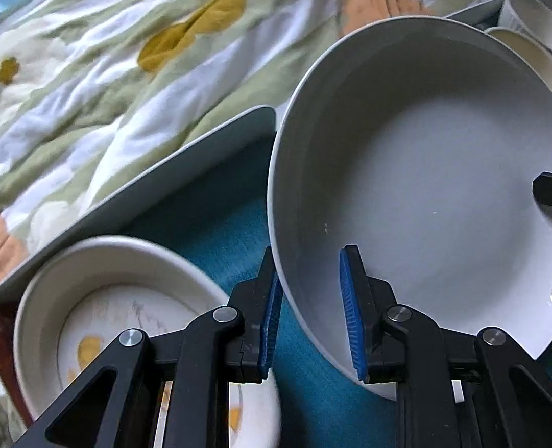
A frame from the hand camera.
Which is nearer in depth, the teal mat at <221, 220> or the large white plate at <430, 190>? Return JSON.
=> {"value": "large white plate"}
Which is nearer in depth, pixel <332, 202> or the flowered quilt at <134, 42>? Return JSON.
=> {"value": "pixel <332, 202>"}
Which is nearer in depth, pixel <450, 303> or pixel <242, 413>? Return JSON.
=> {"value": "pixel <450, 303>"}
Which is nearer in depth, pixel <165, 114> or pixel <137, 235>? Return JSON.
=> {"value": "pixel <137, 235>"}
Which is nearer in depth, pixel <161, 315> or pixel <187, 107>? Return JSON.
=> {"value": "pixel <161, 315>"}
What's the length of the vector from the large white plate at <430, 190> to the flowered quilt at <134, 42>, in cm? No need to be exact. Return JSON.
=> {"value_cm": 60}
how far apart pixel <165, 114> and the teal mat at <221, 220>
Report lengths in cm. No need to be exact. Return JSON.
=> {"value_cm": 28}
